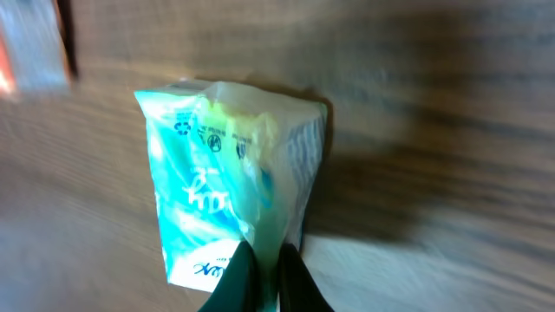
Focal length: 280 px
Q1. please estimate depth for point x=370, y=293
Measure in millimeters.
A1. 102 millimeters

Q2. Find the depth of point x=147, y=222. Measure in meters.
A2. 0.144 meters

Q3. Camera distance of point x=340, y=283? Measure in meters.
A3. 0.106 meters

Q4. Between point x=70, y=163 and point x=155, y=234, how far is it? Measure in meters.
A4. 0.066 meters

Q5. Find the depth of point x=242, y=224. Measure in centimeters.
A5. 7.9 centimeters

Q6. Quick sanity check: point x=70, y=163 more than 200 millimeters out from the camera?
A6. nope

